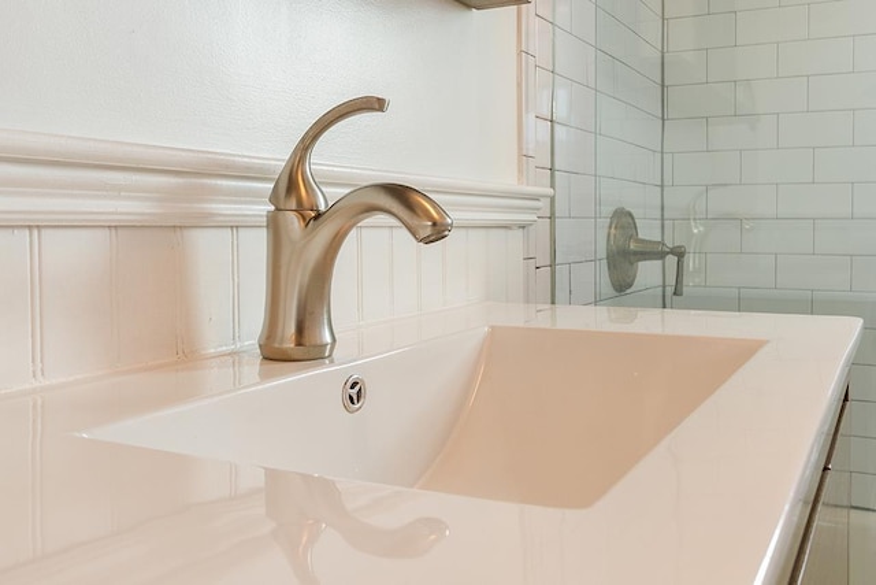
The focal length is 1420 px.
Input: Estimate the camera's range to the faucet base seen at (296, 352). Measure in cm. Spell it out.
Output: One hundred centimetres.
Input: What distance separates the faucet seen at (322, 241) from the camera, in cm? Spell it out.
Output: One hundred centimetres.
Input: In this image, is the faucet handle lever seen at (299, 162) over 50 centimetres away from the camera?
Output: Yes.
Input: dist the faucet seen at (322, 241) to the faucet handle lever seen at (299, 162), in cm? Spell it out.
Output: Six centimetres.
